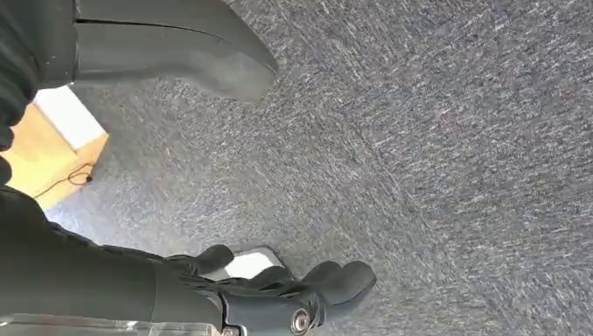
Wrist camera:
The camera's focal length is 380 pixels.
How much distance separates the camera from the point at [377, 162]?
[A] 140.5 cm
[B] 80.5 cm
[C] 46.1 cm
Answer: [B]
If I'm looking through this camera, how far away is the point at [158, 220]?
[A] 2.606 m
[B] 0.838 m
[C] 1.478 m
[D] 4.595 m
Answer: [C]
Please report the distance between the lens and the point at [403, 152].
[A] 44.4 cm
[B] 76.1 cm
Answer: [B]
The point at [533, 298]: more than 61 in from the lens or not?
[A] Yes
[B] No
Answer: [B]
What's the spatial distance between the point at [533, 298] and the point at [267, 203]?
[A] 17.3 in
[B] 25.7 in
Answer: [B]
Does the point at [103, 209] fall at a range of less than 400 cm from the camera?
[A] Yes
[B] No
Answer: [A]
